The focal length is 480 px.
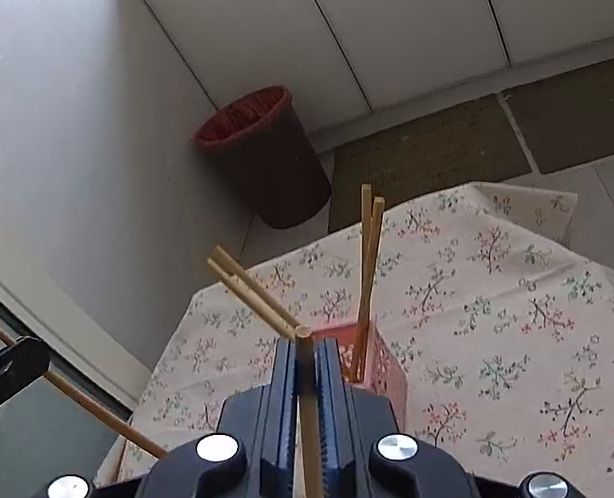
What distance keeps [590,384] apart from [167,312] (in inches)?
31.13

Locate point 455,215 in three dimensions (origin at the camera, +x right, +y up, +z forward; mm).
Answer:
(185, 42, 578)

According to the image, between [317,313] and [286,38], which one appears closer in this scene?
[317,313]

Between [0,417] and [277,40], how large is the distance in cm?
105.6

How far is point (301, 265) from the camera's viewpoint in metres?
0.66

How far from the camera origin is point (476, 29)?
42.07 inches

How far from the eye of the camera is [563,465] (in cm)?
32.7

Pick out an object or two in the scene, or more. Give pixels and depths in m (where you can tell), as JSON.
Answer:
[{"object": "pink basket", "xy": [382, 372]}, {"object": "table", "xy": [510, 346], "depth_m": 0.434}]

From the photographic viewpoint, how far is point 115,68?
0.96m

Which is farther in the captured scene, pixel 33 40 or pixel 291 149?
pixel 291 149

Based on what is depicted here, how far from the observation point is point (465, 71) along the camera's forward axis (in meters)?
1.16

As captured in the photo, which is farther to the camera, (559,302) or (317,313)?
(317,313)

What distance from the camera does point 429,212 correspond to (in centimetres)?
60.2

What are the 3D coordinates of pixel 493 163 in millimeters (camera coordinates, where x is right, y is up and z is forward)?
(427, 194, 1031)

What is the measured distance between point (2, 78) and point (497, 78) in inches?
45.83

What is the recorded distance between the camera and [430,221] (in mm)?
595

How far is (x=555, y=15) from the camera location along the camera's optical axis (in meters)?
1.00

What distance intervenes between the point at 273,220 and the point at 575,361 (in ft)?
3.07
